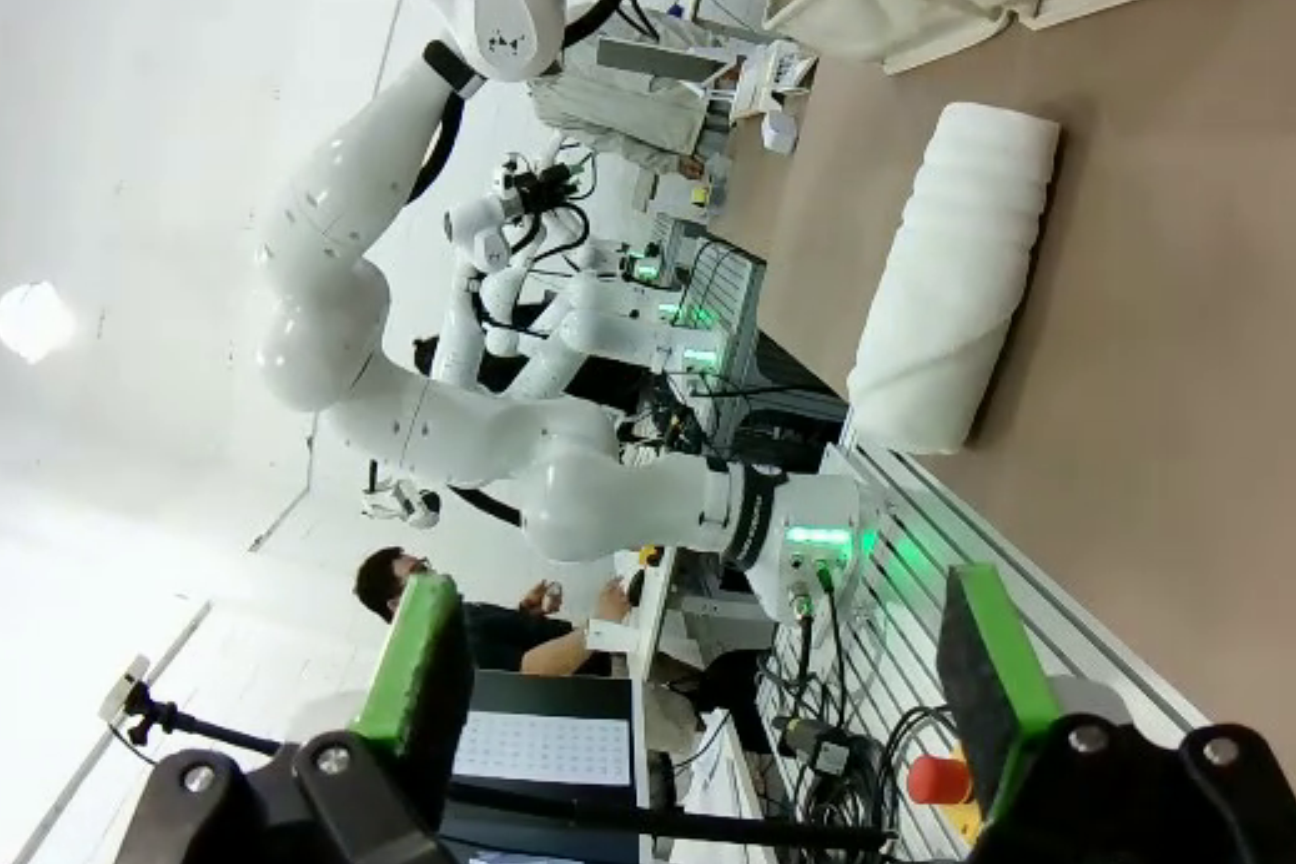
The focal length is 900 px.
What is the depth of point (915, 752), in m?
0.79
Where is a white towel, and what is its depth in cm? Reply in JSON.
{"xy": [957, 278], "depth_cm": 50.9}
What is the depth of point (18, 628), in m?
3.02
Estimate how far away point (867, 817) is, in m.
0.84
